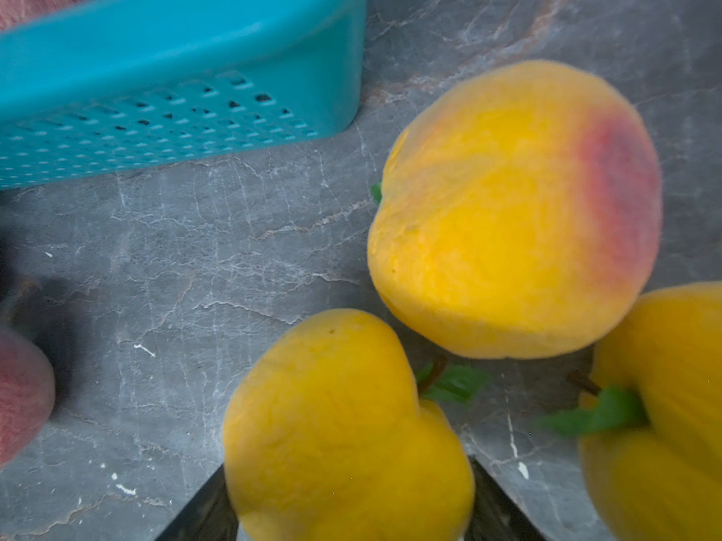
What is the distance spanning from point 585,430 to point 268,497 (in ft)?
0.265

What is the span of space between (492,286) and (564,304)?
0.61 inches

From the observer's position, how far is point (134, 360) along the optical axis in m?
0.168

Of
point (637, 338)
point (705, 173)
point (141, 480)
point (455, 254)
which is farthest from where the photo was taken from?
point (141, 480)

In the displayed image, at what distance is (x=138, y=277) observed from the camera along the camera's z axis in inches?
6.66

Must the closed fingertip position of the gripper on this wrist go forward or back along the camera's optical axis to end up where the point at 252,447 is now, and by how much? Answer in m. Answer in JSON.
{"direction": "back", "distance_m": 0.023}

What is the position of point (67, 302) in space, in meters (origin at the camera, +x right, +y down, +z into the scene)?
(-0.181, 0.018, 0.179)

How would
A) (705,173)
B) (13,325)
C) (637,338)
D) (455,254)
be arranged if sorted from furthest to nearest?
(13,325), (705,173), (637,338), (455,254)

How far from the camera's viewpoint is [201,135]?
11.9 centimetres

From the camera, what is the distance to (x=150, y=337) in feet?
0.545

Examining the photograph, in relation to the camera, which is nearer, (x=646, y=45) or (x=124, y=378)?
(x=646, y=45)

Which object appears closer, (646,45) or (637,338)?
(637,338)

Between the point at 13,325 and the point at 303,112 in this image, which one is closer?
the point at 303,112

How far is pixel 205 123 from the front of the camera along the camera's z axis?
0.348 ft

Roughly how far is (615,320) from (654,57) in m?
0.117

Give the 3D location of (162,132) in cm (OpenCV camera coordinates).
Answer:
(-7.3, -4.7, 10.8)

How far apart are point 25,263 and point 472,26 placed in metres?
0.289

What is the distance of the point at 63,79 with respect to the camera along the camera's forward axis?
4.7 cm

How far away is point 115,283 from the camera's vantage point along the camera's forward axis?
0.566 ft

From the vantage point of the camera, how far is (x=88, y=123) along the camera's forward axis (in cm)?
9.2

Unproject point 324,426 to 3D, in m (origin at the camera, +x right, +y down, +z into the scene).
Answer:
(-0.009, 0.034, 0.071)

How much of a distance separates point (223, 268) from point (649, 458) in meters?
0.172

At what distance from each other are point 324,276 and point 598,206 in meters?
0.108

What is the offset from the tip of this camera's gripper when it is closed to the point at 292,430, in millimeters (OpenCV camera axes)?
(-14, -15, -24)

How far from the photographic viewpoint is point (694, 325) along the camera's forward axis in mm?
77

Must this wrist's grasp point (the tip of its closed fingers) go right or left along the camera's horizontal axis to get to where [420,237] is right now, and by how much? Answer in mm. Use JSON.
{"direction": "right", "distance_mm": 17}

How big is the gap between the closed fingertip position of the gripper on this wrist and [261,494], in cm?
3.3
